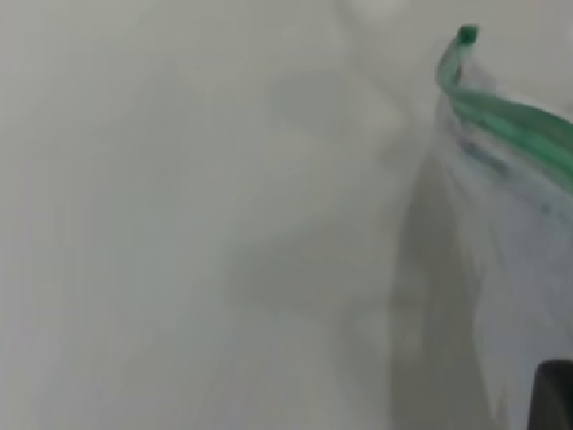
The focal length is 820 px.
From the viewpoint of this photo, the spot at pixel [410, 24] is 41.9 centimetres away.
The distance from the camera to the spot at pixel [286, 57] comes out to 42.2 centimetres.
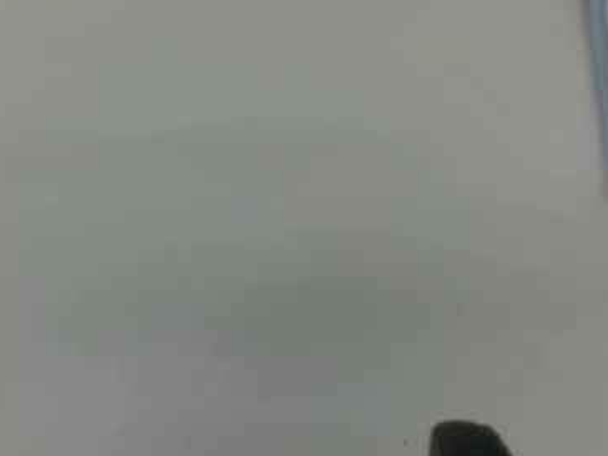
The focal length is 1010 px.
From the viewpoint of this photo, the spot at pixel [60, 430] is 47.5 centimetres away.
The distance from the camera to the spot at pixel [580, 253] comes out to 52.4 centimetres.
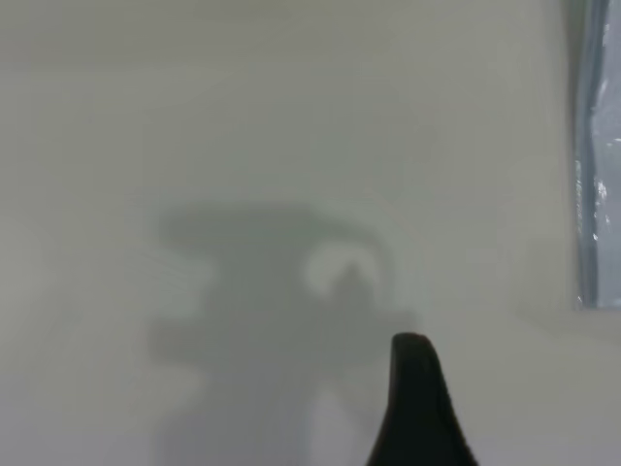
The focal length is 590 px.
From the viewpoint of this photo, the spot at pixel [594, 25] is 37.5 centimetres away.
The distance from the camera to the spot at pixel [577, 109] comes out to 38.8 centimetres.
